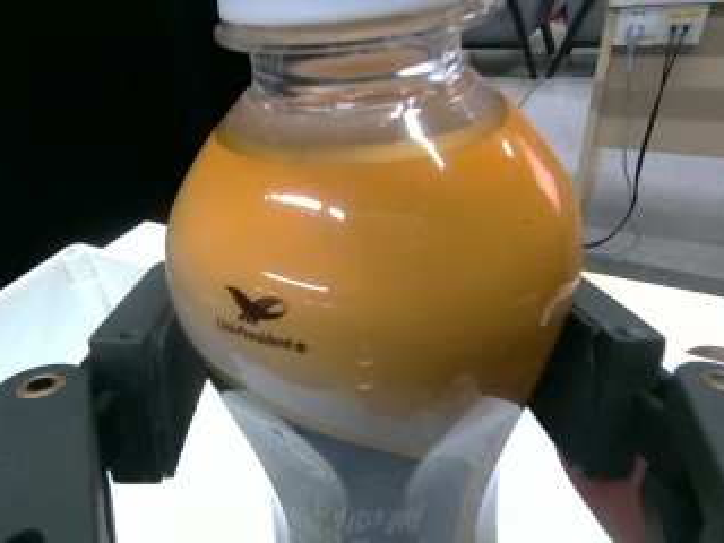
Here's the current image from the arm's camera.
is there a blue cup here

No.

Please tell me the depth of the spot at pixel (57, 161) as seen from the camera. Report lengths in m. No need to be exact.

Approximately 1.03 m.

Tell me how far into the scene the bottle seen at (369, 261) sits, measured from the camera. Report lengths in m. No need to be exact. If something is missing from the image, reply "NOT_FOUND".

Approximately 0.06 m.

